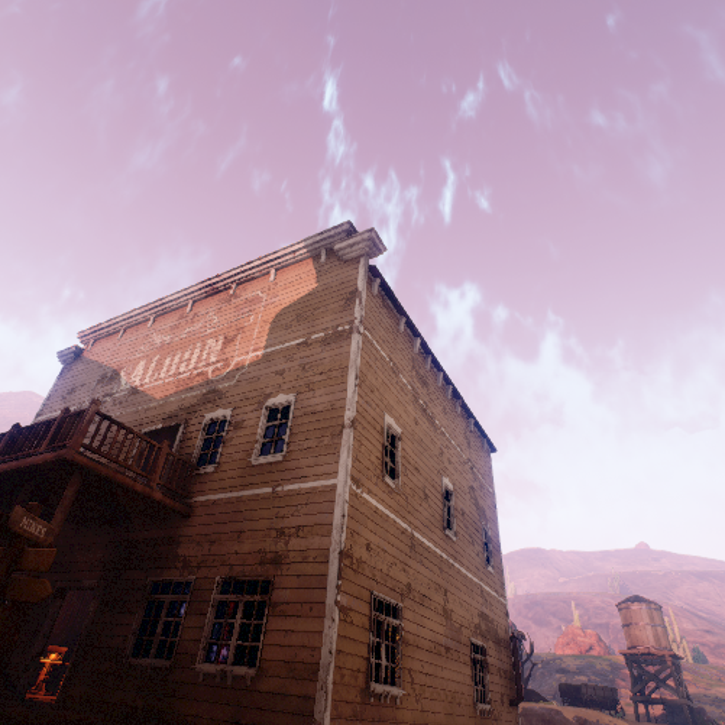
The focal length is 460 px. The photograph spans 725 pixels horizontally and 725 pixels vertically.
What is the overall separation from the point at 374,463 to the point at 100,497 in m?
6.33

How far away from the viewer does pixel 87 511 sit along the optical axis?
1113 cm

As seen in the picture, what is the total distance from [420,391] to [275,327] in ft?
15.9

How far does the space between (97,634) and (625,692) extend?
44563 mm

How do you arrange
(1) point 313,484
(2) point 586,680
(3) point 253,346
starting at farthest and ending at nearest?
(2) point 586,680, (3) point 253,346, (1) point 313,484

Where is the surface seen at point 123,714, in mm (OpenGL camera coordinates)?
(-4395, -6438, -8525)

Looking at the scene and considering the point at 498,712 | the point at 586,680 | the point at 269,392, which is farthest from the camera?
the point at 586,680

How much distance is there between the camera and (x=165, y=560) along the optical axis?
1011cm

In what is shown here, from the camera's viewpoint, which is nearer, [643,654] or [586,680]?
[643,654]

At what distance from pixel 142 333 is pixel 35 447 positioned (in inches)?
324

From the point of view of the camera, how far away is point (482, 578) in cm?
1559

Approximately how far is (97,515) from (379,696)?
7.74 m

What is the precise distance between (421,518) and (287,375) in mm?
5042

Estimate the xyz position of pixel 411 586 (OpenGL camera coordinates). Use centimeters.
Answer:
(107, -502, -1064)

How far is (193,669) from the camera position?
837cm

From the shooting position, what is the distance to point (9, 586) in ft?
19.0

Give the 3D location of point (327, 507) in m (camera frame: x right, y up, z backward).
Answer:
(-0.68, -2.75, -8.92)

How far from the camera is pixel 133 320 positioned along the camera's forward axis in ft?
57.1

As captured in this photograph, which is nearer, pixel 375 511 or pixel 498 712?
pixel 375 511

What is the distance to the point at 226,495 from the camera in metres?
10.3

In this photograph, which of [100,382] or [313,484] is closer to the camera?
[313,484]

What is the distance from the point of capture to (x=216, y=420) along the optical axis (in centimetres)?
1200

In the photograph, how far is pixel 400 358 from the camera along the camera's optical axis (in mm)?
13468
